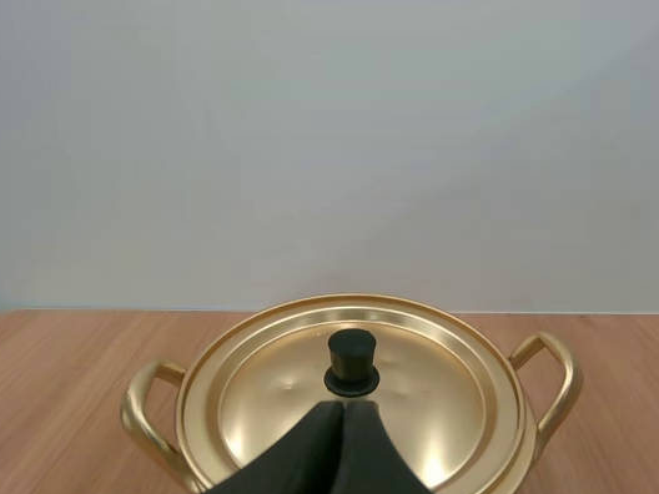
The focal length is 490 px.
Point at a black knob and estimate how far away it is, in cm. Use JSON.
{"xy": [353, 377], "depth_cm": 23.1}
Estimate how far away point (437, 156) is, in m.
0.377
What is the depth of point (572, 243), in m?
0.420
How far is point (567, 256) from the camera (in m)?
0.426
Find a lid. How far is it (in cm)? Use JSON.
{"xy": [444, 389], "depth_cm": 24.5}
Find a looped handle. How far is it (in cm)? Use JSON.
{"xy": [531, 346], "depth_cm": 26.1}
